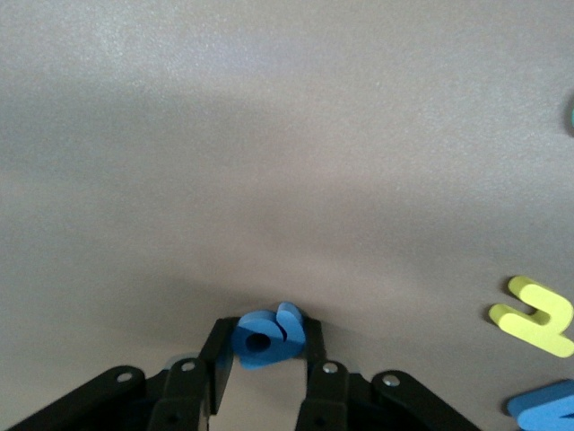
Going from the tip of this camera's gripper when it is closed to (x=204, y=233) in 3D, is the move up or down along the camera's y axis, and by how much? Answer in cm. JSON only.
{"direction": "up", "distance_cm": 5.6}

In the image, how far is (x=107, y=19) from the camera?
0.426 ft

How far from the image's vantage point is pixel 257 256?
0.149 m

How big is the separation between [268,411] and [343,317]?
63mm

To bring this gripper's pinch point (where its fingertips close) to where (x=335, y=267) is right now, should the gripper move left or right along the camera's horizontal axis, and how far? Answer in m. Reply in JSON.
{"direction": "right", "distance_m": 0.030}

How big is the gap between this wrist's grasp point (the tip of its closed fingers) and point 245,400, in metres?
0.029

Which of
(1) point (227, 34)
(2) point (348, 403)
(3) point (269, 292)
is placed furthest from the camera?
(3) point (269, 292)

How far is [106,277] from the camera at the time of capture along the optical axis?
15.7 cm

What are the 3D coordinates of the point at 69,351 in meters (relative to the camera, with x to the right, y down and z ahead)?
(-0.108, 0.065, 0.169)

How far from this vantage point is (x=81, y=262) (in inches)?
6.15

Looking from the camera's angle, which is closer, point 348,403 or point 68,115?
point 348,403

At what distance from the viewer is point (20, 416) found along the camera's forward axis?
0.598 feet

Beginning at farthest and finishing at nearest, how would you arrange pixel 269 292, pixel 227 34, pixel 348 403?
pixel 269 292 > pixel 227 34 > pixel 348 403

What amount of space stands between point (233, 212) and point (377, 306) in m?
0.074

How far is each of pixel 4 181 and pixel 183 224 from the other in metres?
0.081

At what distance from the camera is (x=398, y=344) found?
0.154m

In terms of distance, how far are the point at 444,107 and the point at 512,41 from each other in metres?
0.030

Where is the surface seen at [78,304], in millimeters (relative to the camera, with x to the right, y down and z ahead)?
(-99, 40, 162)

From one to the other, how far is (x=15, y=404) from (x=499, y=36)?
0.276 metres

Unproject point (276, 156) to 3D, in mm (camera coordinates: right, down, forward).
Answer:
(-5, -25, 138)

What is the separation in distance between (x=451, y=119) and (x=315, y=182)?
0.184ft

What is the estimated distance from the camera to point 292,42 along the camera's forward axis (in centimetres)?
12.7

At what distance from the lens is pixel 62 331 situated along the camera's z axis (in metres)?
0.166

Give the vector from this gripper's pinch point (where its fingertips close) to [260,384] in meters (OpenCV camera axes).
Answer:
(-0.004, 0.017, 0.001)

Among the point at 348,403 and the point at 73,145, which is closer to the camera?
the point at 348,403

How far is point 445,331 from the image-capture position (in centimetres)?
15.1
